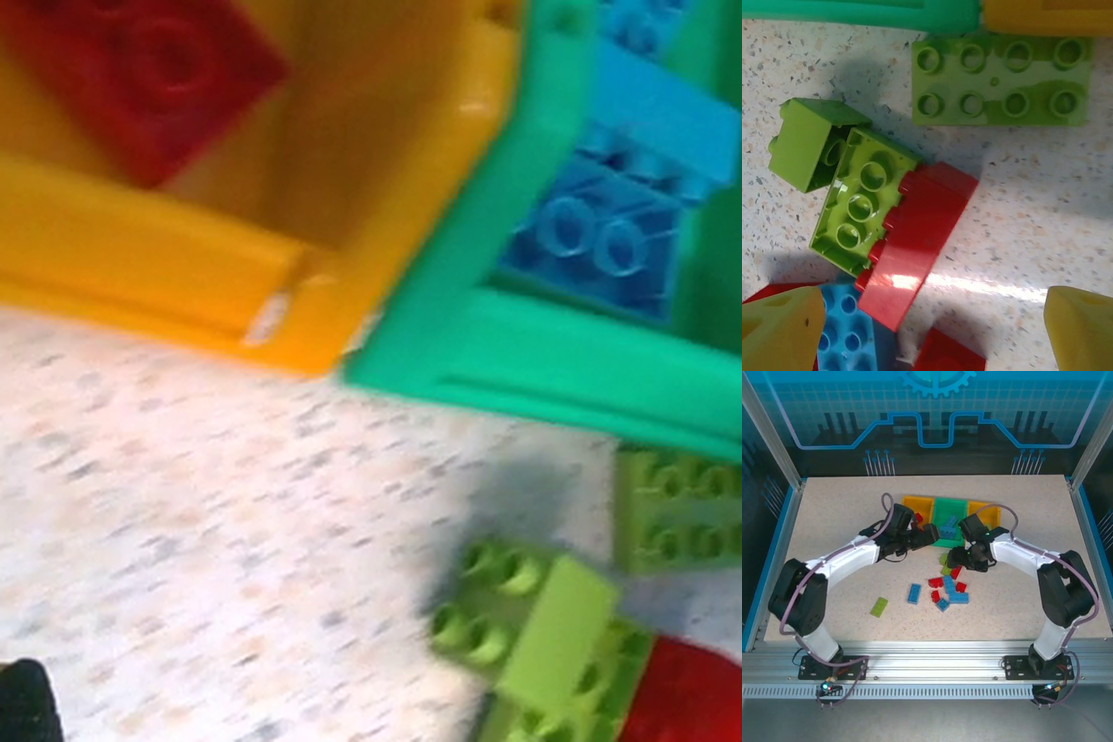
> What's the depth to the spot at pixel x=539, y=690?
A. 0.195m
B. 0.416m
A. 0.195m
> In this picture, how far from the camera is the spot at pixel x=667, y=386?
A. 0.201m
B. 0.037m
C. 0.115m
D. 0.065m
A. 0.201m
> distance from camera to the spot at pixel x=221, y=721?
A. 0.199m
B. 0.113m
A. 0.199m
